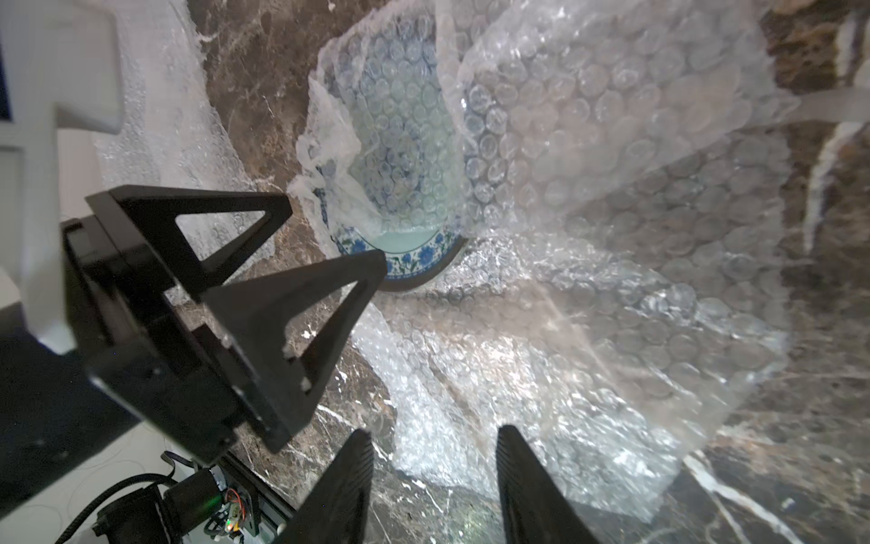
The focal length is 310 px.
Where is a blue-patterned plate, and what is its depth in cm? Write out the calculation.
Location: (421, 254)
Edge pixels: (398, 233), (399, 290)
Apparent span = √((399 − 398)² + (290 − 233)²) = 57 px
Actual span ≈ 3.8 cm
Distance = focal length × actual span / apparent span = 310 × 3.8 / 57 = 20.7 cm
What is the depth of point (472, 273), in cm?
18.6
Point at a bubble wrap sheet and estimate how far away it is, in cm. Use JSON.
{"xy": [599, 329], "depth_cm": 15.1}
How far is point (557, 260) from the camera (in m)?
0.158
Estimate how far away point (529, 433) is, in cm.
18.0
